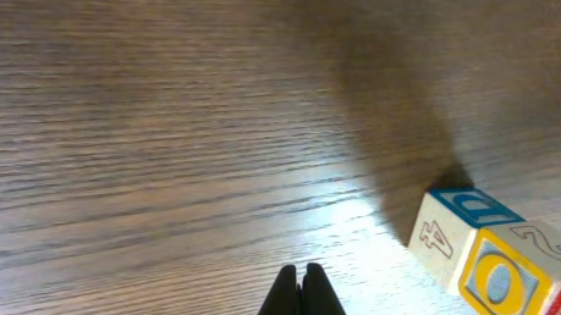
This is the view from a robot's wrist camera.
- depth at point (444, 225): 0.15 m
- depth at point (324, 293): 0.08 m
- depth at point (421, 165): 0.16 m
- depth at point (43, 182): 0.12 m
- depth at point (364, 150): 0.14 m
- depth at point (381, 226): 0.16 m
